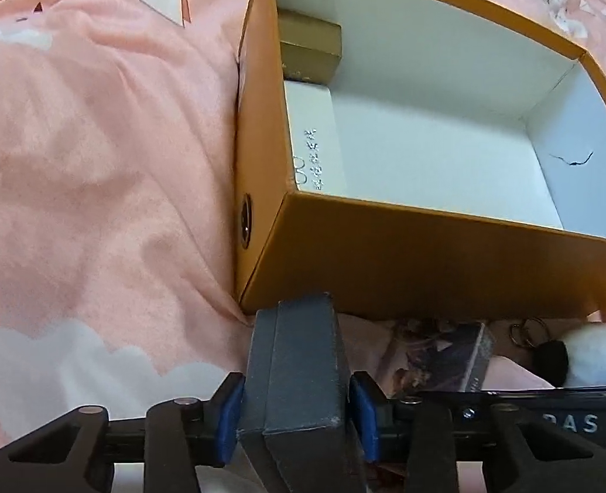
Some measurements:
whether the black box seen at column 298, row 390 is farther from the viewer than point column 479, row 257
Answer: no
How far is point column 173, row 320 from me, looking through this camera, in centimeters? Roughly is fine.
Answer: about 20 cm
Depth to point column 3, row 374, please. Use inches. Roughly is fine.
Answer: about 5 in
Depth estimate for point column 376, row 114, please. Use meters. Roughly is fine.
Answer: about 0.35 m
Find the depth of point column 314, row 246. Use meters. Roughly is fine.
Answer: about 0.17 m
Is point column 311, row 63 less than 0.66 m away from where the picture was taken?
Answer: yes
